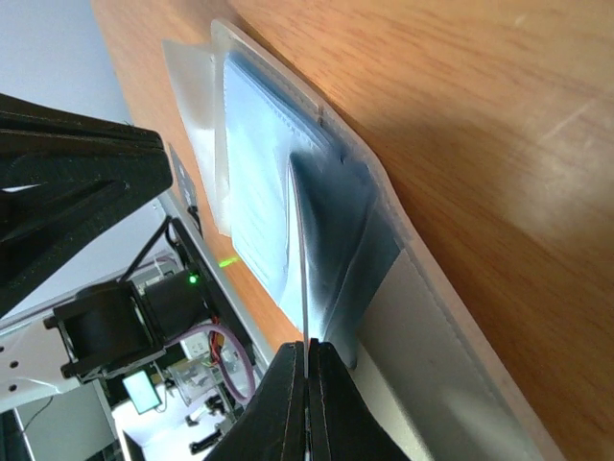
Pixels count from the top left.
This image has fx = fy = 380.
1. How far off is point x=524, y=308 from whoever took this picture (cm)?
Approx. 6.6 cm.
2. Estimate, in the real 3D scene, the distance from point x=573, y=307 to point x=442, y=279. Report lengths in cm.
Approx. 2.2 cm.
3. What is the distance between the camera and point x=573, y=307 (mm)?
Approx. 58 mm.
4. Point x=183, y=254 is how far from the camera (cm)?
Approx. 44.9 cm.
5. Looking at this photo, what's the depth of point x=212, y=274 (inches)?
Approx. 15.1 in.
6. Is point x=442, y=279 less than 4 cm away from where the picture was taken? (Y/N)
N.
